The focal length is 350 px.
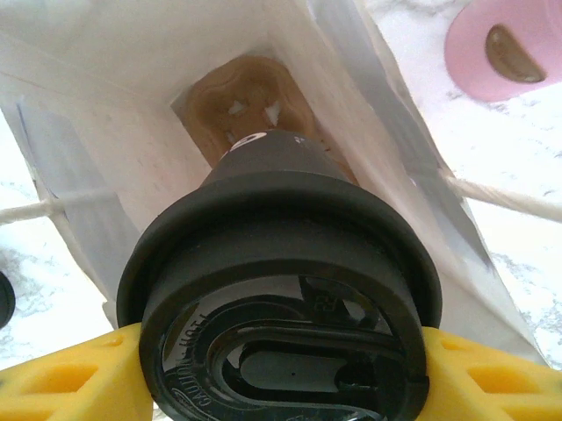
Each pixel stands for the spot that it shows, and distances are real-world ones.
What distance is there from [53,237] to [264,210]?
1.292 ft

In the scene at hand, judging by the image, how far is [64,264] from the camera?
384mm

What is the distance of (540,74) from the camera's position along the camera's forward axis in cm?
26.7

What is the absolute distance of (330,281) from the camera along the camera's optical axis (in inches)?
2.76

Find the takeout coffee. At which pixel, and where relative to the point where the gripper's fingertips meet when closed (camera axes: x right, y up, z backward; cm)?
[281,263], offset (0.0, 2.6, 2.7)

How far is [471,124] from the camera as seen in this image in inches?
14.28

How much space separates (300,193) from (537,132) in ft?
1.32

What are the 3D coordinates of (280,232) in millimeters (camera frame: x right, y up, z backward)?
(0, -4, -72)

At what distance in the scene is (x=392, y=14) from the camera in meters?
0.35

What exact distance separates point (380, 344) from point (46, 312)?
0.44 metres

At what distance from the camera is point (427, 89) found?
0.36m

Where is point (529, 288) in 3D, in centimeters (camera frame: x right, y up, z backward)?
(28.1, -8.6, -38.7)

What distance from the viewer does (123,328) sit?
0.09m

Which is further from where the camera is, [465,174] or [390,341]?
[465,174]

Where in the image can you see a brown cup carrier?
(246,101)

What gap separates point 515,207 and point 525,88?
0.14 meters

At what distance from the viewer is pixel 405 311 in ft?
0.24

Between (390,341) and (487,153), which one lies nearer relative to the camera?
(390,341)
